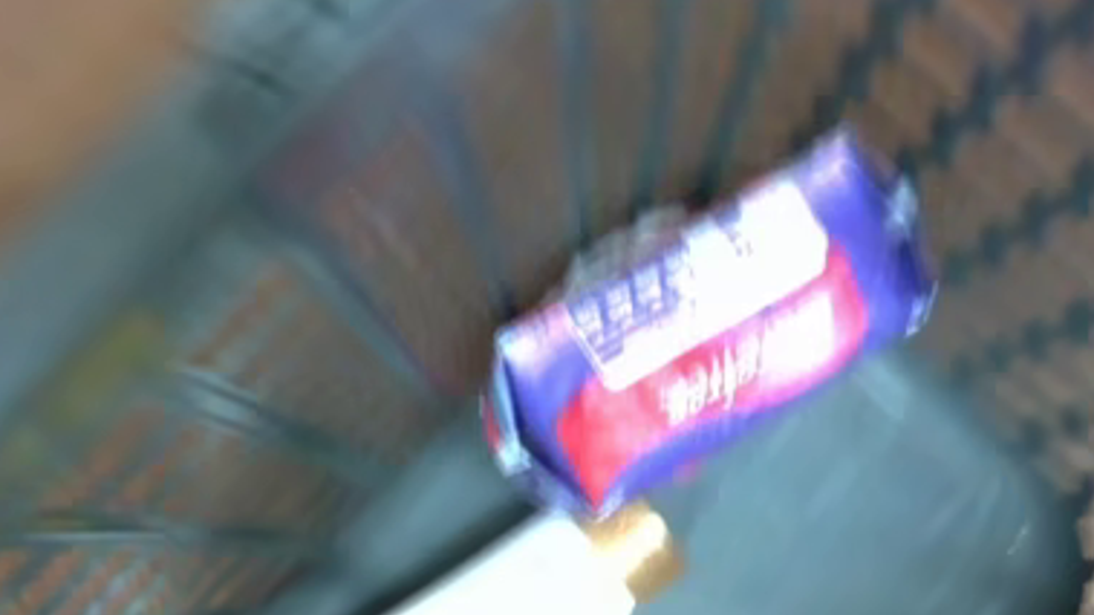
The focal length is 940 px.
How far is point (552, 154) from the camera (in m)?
0.24
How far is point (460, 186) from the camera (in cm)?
21.4
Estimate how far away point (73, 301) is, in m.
0.14
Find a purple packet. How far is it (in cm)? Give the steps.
Position in the image: (665, 356)
Edges: (498, 455), (913, 210)
Apparent span = sqrt((913 - 498)**2 + (455 - 210)**2) = 482 px
True span ~ 13.9 cm
Depth = focal length * true span / apparent span = 940 * 13.9 / 482 = 27.1 cm
